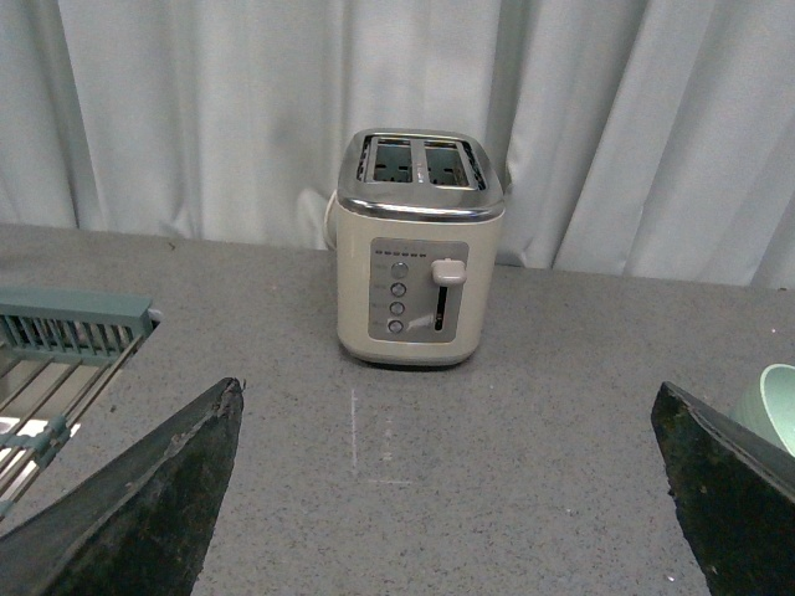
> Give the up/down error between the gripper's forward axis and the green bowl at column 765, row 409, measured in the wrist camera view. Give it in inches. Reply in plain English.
A correction of 7.0 in down.
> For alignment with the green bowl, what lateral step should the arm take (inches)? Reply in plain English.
Probably 10.2 in to the right.
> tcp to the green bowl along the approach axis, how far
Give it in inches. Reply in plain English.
Something like 7.6 in.
